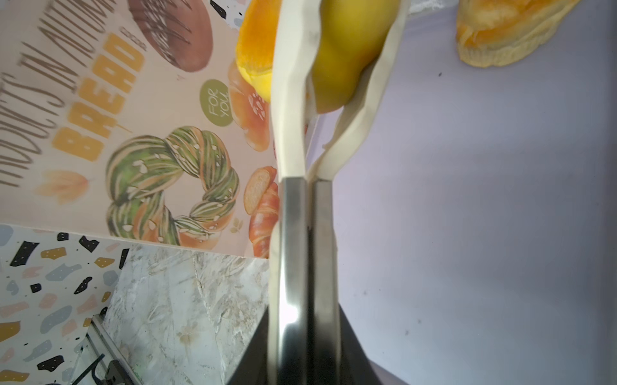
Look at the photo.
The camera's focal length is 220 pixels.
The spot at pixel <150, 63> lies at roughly 16 cm from the camera.
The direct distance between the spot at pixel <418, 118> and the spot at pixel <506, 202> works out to 11 cm.
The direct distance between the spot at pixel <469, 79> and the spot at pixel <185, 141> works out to 29 cm.
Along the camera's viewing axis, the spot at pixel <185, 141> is 19 cm out.
